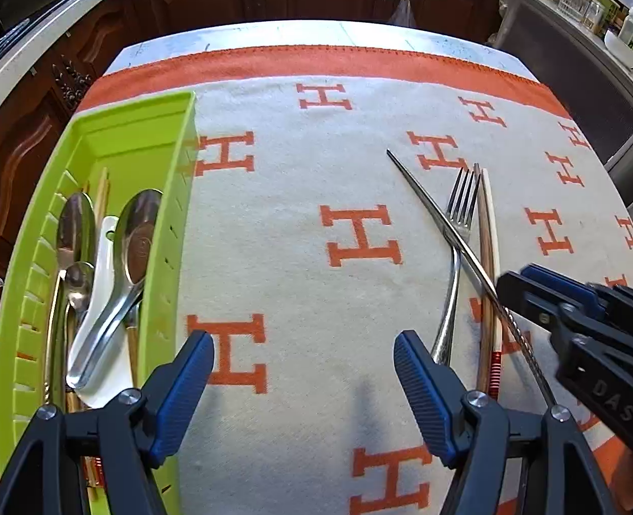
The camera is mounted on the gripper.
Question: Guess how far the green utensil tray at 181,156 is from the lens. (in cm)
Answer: Approx. 17.1 centimeters.

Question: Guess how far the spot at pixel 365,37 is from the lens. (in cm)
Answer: Approx. 33.9 centimeters.

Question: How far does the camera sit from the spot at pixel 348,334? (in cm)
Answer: Approx. 17.1 centimeters.

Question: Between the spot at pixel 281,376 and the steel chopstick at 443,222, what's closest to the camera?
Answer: The spot at pixel 281,376.

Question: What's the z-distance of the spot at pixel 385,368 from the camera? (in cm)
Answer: Approx. 16.3 centimeters.

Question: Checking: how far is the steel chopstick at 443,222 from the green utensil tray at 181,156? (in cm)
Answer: Approx. 17.9 centimeters.

